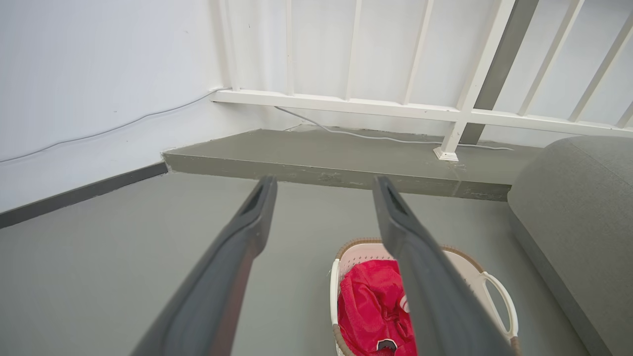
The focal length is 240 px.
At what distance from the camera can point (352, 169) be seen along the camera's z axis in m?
0.81

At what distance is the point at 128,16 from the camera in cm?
59.9

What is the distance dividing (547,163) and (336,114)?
751 mm

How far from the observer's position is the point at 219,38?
75.4 centimetres

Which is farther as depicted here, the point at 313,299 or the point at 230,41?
the point at 230,41

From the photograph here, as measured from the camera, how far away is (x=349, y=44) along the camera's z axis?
75.4cm

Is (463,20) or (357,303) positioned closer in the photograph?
(357,303)

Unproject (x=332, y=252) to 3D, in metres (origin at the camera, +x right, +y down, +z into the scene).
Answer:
(0.043, 0.216, 0.627)

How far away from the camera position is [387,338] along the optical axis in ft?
1.41

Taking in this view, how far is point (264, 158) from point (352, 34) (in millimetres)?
481

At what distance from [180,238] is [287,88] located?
559 mm

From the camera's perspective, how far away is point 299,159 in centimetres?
84.2

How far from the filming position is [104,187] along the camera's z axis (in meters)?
0.76

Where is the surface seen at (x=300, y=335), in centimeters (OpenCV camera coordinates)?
(-3.1, 33.0, 47.0)

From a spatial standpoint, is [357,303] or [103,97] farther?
[103,97]

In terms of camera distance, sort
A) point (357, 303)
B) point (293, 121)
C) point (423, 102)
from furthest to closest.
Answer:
1. point (293, 121)
2. point (423, 102)
3. point (357, 303)

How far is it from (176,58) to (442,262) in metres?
0.87

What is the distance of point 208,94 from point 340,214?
1.955 feet

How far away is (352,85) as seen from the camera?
2.725 feet

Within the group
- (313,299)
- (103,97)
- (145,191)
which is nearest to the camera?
(313,299)

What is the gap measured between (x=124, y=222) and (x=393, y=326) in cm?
74.6

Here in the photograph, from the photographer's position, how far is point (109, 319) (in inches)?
18.36

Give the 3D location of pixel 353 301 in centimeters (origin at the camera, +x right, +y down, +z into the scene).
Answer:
(6.7, 24.0, 43.4)
